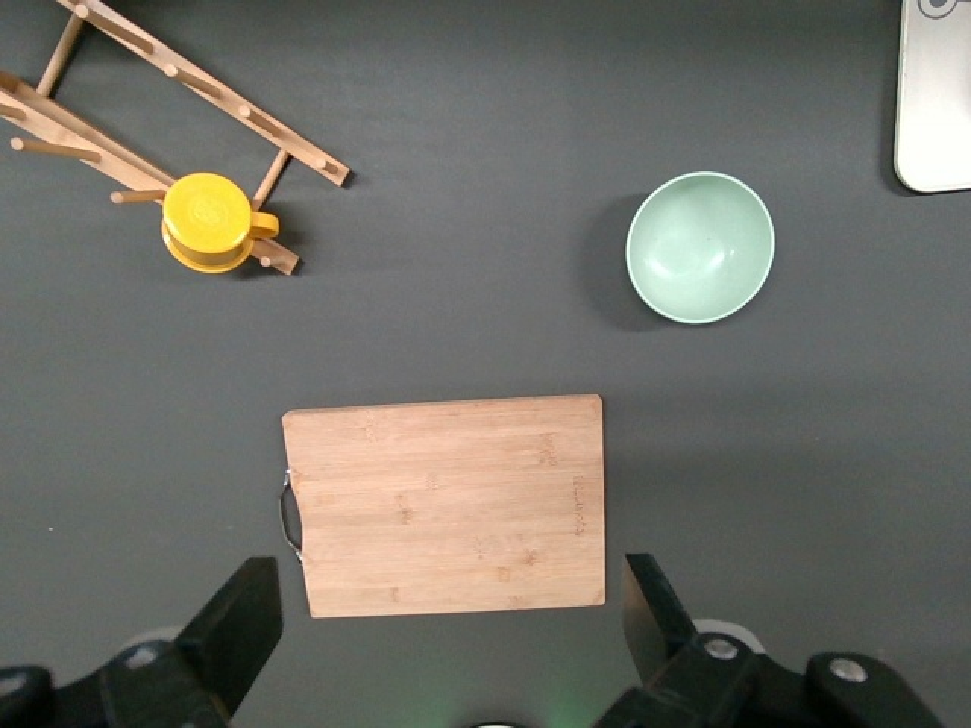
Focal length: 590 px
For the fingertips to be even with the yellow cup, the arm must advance 12.8 inches.
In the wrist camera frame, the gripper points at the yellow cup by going up.
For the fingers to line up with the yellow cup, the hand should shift 8.6 inches to the left.
